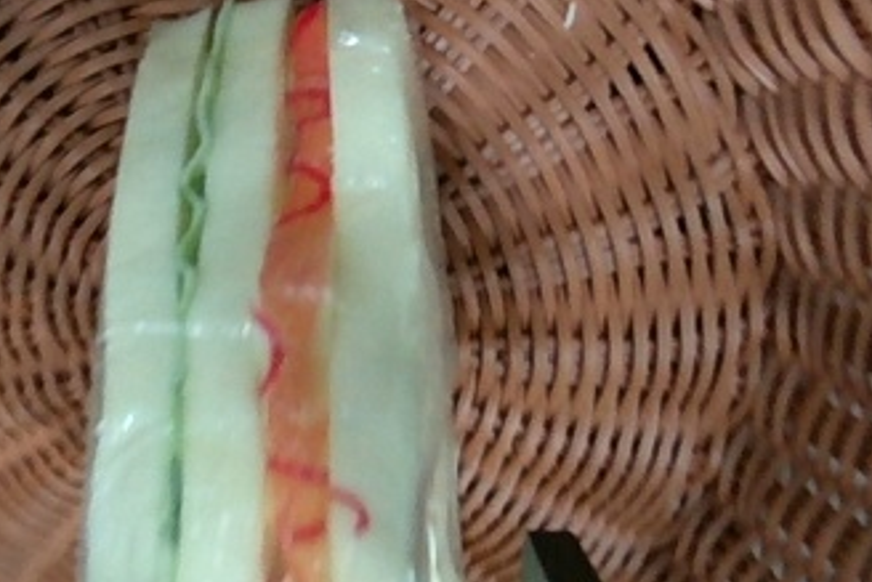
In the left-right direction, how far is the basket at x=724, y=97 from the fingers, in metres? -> 0.090 metres to the right
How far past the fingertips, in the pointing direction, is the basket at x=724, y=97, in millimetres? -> approximately 38 millimetres
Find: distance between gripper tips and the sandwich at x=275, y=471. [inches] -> approximately 1.1 inches
